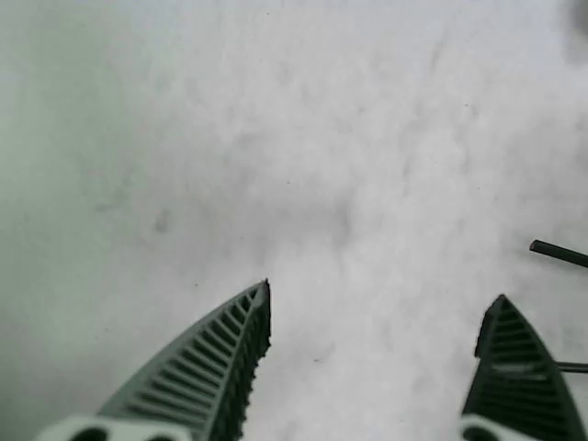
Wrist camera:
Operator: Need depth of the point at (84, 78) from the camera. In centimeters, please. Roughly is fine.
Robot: 19 centimetres
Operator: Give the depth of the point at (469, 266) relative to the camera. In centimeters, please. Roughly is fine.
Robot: 18 centimetres
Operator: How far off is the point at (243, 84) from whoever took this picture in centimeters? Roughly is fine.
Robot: 19 centimetres
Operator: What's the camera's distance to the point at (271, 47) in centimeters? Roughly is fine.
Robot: 19 centimetres
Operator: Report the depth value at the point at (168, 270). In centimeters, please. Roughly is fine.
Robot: 18 centimetres
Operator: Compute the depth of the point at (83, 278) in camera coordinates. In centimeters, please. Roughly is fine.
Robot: 18 centimetres
